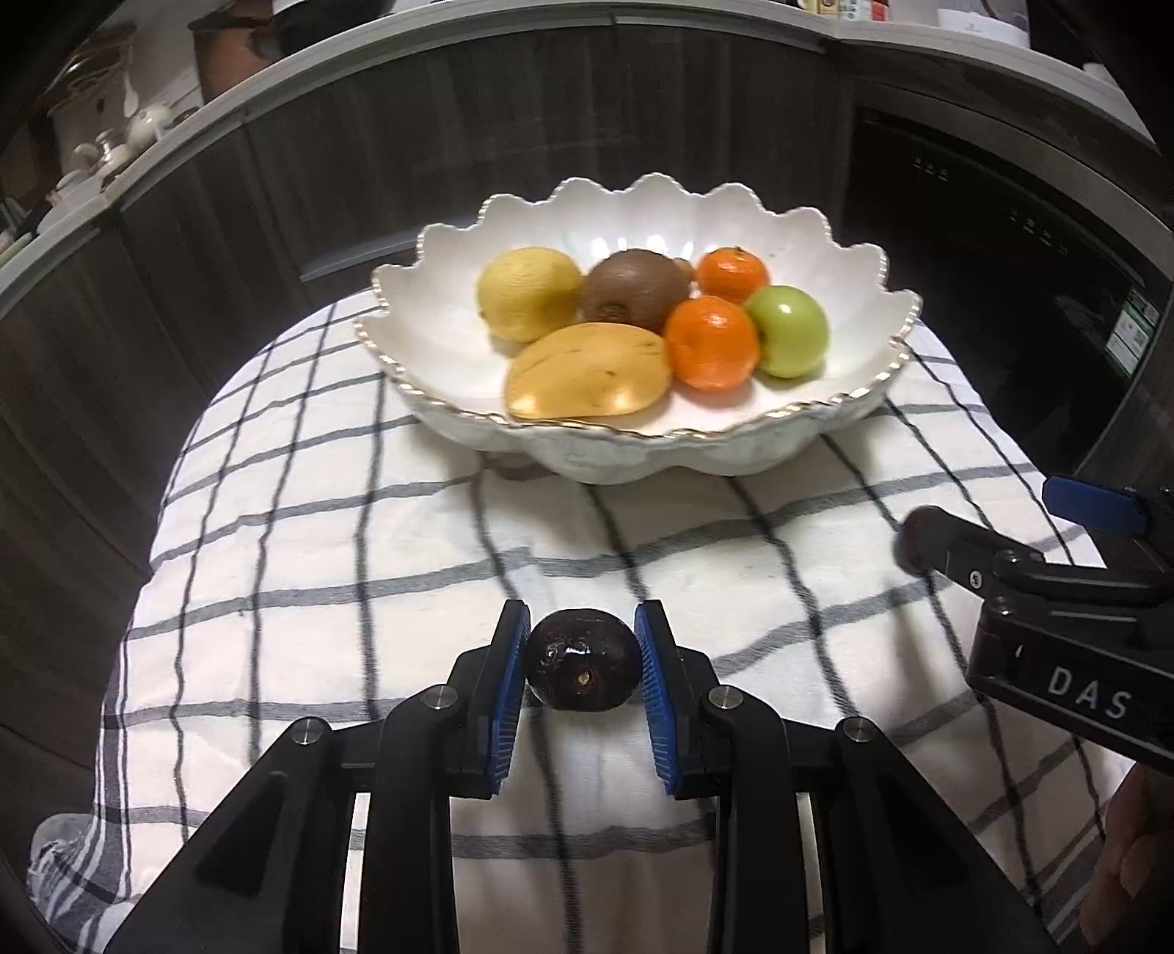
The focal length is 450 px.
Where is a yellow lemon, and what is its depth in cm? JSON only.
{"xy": [529, 292], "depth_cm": 21.4}
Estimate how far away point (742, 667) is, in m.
0.141
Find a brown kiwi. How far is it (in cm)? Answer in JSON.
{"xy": [635, 288], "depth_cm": 20.5}
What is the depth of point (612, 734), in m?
0.130
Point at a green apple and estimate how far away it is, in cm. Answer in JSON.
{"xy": [789, 331], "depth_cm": 18.8}
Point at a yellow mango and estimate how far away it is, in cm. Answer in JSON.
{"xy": [589, 371], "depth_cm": 18.4}
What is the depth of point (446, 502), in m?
0.194
